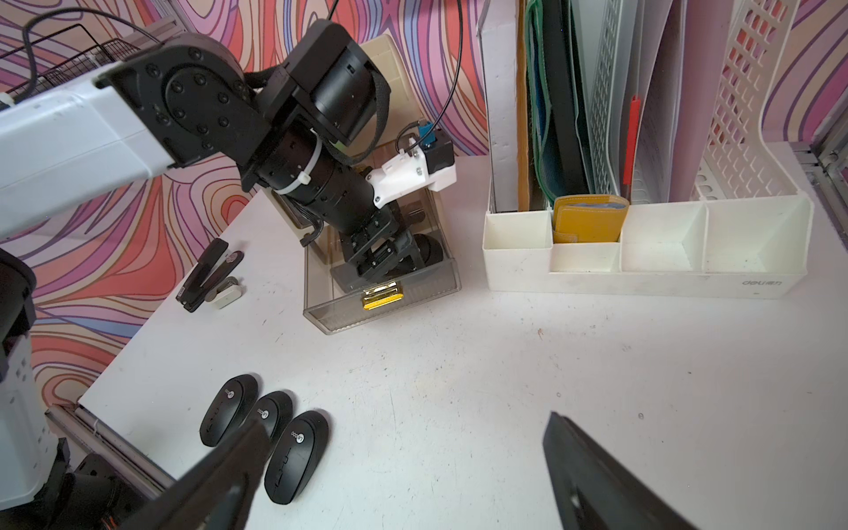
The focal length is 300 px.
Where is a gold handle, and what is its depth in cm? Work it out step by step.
Pixel: (378, 297)
Endpoints: (362, 303), (401, 288)
Size in pixels = √((401 - 362)² + (303 - 288)²) = 42 px
Real size ≈ 5.1 cm
Depth = focal length · real size / size in pixels = 300 · 5.1 / 42 = 36.4 cm
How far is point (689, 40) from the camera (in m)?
0.26
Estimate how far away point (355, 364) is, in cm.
44.7
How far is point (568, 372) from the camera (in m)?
0.36
